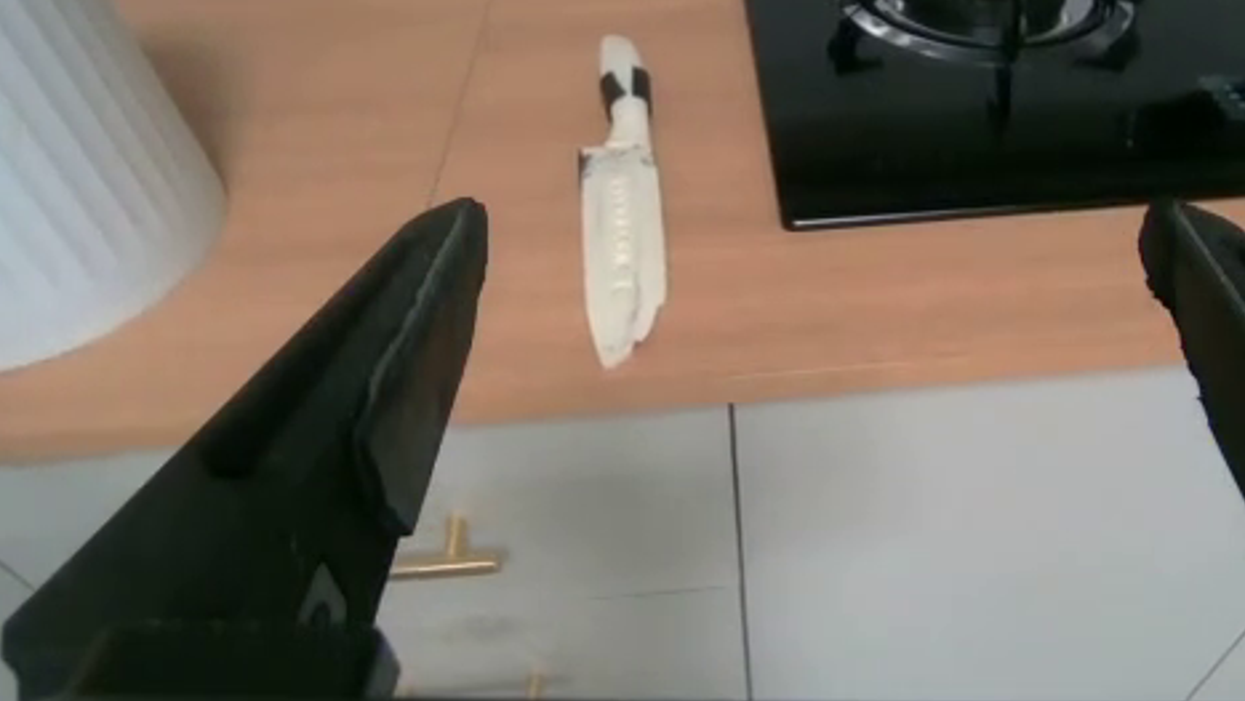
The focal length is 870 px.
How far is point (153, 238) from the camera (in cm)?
41.1
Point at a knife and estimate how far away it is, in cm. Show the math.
Pixel: (619, 243)
Edges: (582, 202), (659, 198)
Apparent size = √((659 - 582)² + (202 - 198)²) = 77 px
True size ≈ 3.8 cm
Depth = focal length · true size / apparent size = 870 · 3.8 / 77 = 42.9 cm
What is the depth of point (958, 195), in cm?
44.4
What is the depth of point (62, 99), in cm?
37.5
